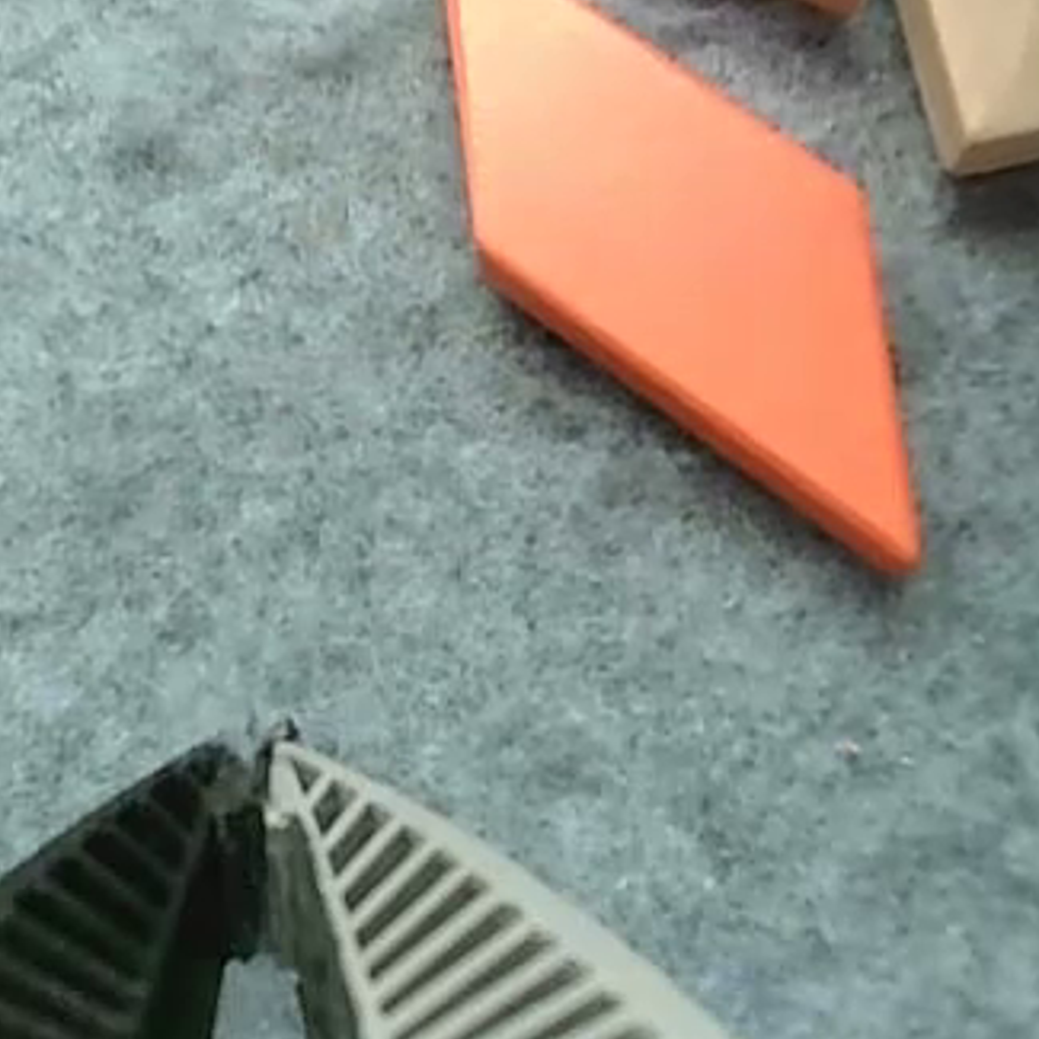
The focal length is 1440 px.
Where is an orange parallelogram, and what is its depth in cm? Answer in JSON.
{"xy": [682, 234], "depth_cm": 13.0}
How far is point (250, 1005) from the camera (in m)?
0.14
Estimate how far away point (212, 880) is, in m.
0.12
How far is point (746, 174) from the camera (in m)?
0.13
